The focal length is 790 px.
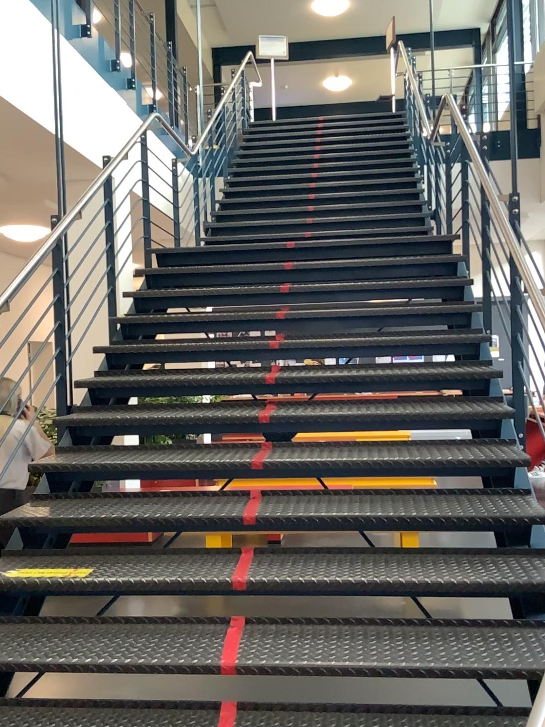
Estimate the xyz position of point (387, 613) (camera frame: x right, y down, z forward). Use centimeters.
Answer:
(41, 88, 279)

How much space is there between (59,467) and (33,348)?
1.87 ft

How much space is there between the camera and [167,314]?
4708 millimetres

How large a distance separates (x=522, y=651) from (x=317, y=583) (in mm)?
765

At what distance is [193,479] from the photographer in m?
3.49

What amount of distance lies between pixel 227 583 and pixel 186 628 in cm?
27

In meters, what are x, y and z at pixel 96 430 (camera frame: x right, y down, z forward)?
(-0.84, 0.32, 3.81)

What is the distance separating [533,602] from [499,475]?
683 millimetres

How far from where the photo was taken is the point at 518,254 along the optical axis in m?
3.12

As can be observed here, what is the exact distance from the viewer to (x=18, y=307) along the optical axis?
354cm

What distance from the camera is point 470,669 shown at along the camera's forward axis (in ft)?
8.13

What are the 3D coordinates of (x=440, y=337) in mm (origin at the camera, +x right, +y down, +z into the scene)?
(931, -147, 4394)

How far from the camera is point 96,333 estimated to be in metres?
4.43

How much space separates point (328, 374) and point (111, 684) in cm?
200

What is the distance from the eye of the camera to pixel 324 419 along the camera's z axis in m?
3.73

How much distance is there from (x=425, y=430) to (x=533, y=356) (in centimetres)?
62

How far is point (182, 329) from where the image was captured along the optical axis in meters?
4.56

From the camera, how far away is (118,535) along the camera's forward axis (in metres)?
3.25
